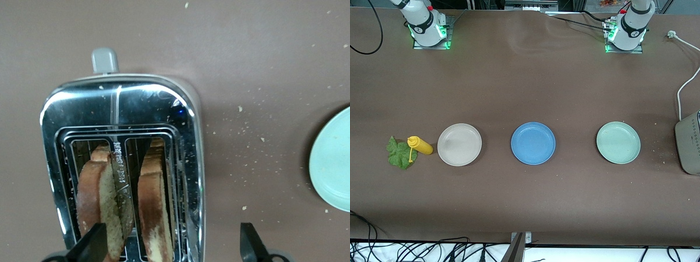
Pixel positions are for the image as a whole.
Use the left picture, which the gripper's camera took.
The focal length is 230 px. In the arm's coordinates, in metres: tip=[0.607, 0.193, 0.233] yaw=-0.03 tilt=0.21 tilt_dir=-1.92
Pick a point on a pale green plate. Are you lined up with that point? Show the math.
Pale green plate: at (347, 157)
Where the gripper would land: (181, 191)
Gap right in the picture ≈ 0.264 m
Gap up in the picture ≈ -0.031 m, after correcting for the viewing angle (in raw pixels, the point is above the landing spot)
Picture right, in the arm's axes = (cos(yaw), sin(yaw)) = (cos(-0.03), sin(-0.03)) = (1.000, -0.030)
Picture up, in the arm's axes = (-sin(yaw), cos(yaw)) = (0.030, 1.000)
Move = gap right * picture right + gap up * picture up = 0.264 * (1.000, -0.030) + (-0.031) * (0.030, 1.000) = (0.263, -0.039) m
New position = tip + move = (0.607, 0.193) + (0.263, -0.039) = (0.870, 0.154) m
Length of the move = sqrt(0.263^2 + (-0.039)^2) = 0.266 m
Lined up (within 0.02 m)? 0.266 >= 0.02, so no
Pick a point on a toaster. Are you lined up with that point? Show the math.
Toaster: at (116, 96)
Where the gripper would land: (181, 191)
Gap right in the picture ≈ -0.054 m
Gap up in the picture ≈ 0.089 m
Picture right, in the arm's axes = (cos(yaw), sin(yaw)) = (cos(-0.03), sin(-0.03)) = (1.000, -0.030)
Picture up, in the arm's axes = (-sin(yaw), cos(yaw)) = (0.030, 1.000)
Move = gap right * picture right + gap up * picture up = -0.054 * (1.000, -0.030) + 0.089 * (0.030, 1.000) = (-0.051, 0.091) m
New position = tip + move = (0.607, 0.193) + (-0.051, 0.091) = (0.556, 0.284) m
Length of the move = sqrt((-0.051)^2 + 0.091^2) = 0.104 m
Lined up (within 0.02 m)? 0.104 >= 0.02, so no
